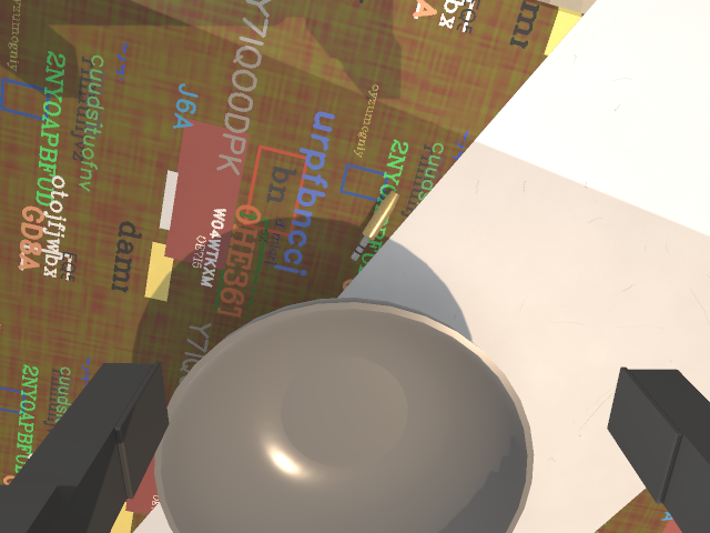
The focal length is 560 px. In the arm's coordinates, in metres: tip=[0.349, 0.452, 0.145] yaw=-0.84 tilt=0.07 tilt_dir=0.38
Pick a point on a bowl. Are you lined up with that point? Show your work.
Bowl: at (345, 429)
Spot straight below the gripper: (363, 232)
Offset right in the picture ≈ -0.007 m
Offset up in the picture ≈ -0.112 m
Picture right, in the arm's axes = (cos(yaw), sin(yaw)) = (cos(-0.84), sin(-0.84)) = (0.667, -0.745)
Picture up, in the arm's axes = (-sin(yaw), cos(yaw)) = (0.745, 0.667)
Move = offset right × picture right + offset up × picture up = -0.007 × (0.667, -0.745) + (-0.112) × (0.745, 0.667) = (-0.088, -0.069) m
Goal = tip + move = (0.349, 0.452) + (-0.088, -0.069) = (0.261, 0.383) m
Length of the move = √((-0.088)² + (-0.069)²) = 0.112 m
Lined up (within 0.02 m)? 0.112 ≥ 0.02, so no
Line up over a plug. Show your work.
Plug: at (376, 222)
Spot straight below the gripper: (363, 232)
Offset right in the picture ≈ 0.006 m
Offset up in the picture ≈ 0.007 m
Picture right, in the arm's axes = (cos(yaw), sin(yaw)) = (cos(-0.84), sin(-0.84)) = (0.667, -0.745)
Picture up, in the arm's axes = (-sin(yaw), cos(yaw)) = (0.745, 0.667)
Move = offset right × picture right + offset up × picture up = 0.006 × (0.667, -0.745) + 0.007 × (0.745, 0.667) = (0.009, 0.000) m
Goal = tip + move = (0.349, 0.452) + (0.009, 0.000) = (0.358, 0.452) m
Length of the move = √(0.009² + 0.000²) = 0.009 m
Lined up before the move (within 0.02 m)? 0.009 < 0.02, so yes
